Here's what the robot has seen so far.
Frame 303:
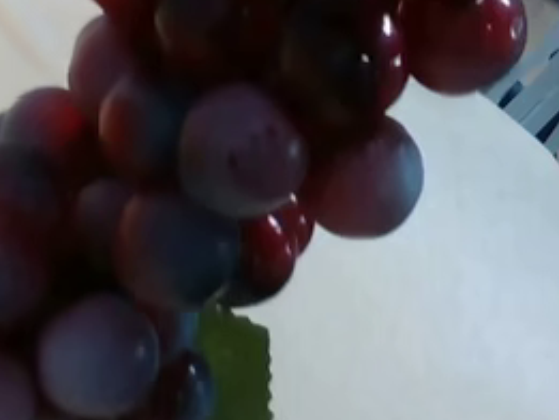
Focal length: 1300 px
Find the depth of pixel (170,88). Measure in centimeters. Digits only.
17.6
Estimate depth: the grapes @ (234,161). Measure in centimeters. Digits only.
16.6
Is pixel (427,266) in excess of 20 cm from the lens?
yes
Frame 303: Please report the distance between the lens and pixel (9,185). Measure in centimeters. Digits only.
18.2
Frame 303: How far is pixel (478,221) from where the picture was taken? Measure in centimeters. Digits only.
62.8
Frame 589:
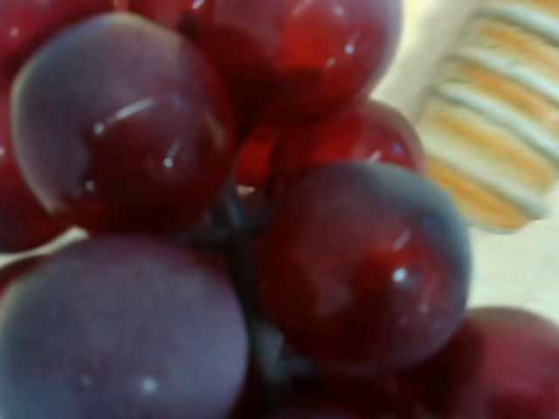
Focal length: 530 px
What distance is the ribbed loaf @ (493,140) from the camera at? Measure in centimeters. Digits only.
18.9
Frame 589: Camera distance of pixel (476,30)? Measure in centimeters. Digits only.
20.3
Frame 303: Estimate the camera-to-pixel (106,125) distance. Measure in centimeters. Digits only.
17.9
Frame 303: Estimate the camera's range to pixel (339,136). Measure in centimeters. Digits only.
17.2
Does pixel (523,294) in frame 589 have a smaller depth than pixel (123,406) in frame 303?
no
